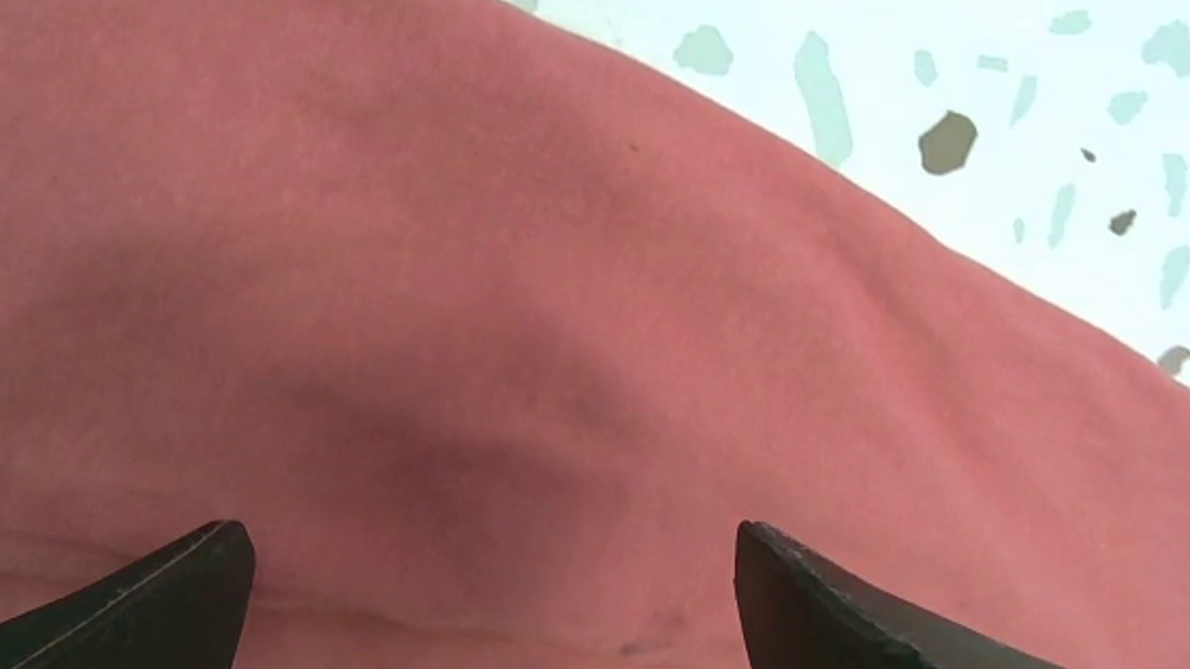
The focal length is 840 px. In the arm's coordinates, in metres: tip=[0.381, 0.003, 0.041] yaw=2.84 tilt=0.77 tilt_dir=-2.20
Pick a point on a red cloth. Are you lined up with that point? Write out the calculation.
Red cloth: pixel (238, 219)
Spot straight below the gripper: (450, 500)
Offset right in the image ≈ -0.042 m
Offset up in the image ≈ 0.056 m
Image right, in the arm's axes = (cos(yaw), sin(yaw)) = (cos(2.84), sin(2.84)) = (-0.955, 0.297)
Image up, in the arm's axes = (-sin(yaw), cos(yaw)) = (-0.297, -0.955)
Move = offset right · image right + offset up · image up = -0.042 · (-0.955, 0.297) + 0.056 · (-0.297, -0.955) = (0.023, -0.066) m
Target = tip + move = (0.381, 0.003) + (0.023, -0.066) = (0.404, -0.063) m
Distance to move = √(0.023² + (-0.066)²) = 0.070 m
Lined up (within 0.02 m)? 0.070 ≥ 0.02, so no
